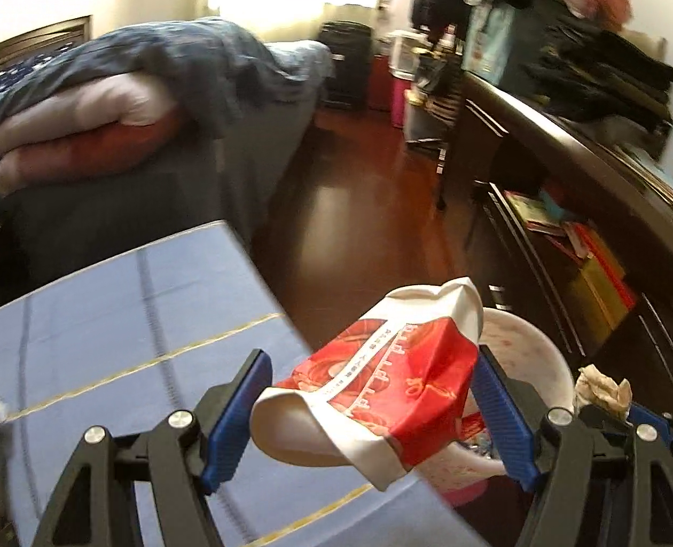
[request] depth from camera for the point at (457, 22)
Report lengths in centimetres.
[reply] 108.6 centimetres
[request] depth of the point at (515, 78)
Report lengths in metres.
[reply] 0.697 metres
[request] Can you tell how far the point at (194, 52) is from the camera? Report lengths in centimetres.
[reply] 37.0 centimetres
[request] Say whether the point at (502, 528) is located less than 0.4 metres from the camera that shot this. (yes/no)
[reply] no
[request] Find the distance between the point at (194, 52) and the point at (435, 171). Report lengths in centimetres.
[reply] 160.2 centimetres
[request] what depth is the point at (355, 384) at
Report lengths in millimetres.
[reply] 84 millimetres
